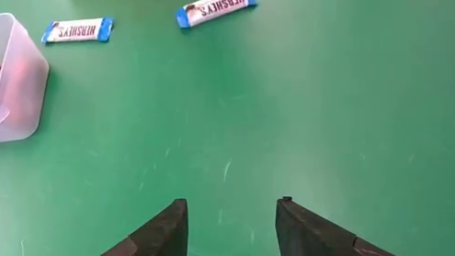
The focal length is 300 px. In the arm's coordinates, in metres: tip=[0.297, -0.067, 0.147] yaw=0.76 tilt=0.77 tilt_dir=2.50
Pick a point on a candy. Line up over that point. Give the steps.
Candy: at (79, 30)
Where the gripper would land: (248, 254)
Offset right in the image ≈ -0.193 m
Offset up in the image ≈ 0.266 m
Image right, in the arm's axes = (cos(yaw), sin(yaw)) = (cos(0.76), sin(0.76)) = (0.725, 0.689)
Image up, in the arm's axes = (-sin(yaw), cos(yaw)) = (-0.689, 0.725)
Move = offset right * image right + offset up * image up = -0.193 * (0.725, 0.689) + 0.266 * (-0.689, 0.725) = (-0.323, 0.060) m
Target = tip + move = (0.297, -0.067) + (-0.323, 0.060) = (-0.026, -0.007) m
Distance to move = sqrt((-0.323)^2 + 0.060^2) = 0.329 m
Lined up before the move (within 0.02 m)? 0.329 >= 0.02, so no
